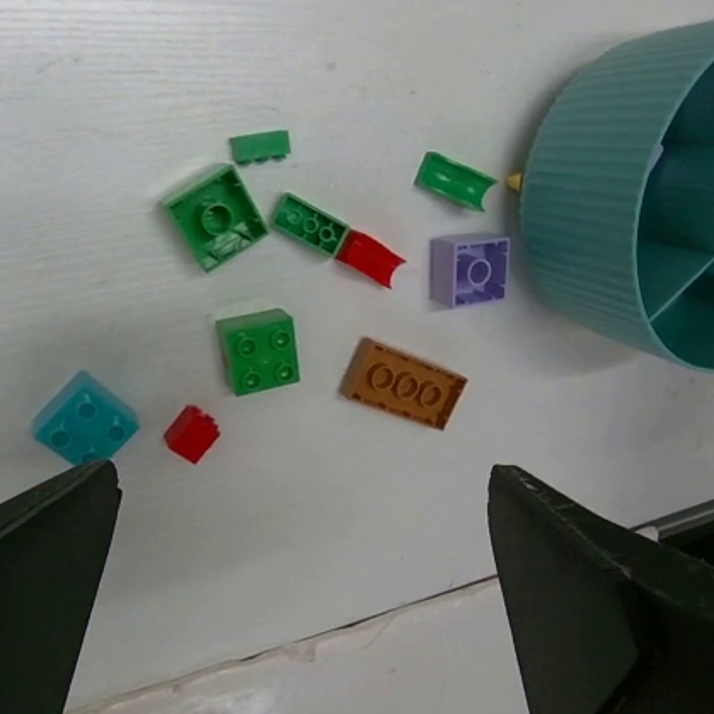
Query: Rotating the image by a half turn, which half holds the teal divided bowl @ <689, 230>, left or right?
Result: left
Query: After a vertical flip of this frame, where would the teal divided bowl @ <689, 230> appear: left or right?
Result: right
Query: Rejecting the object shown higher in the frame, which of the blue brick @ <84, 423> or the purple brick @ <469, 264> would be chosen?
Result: the blue brick
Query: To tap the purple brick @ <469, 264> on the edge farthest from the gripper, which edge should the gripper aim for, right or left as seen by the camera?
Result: right
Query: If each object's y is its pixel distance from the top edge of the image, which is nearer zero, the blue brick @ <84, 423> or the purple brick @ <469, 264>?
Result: the purple brick
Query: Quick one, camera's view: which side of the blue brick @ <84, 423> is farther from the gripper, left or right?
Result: left
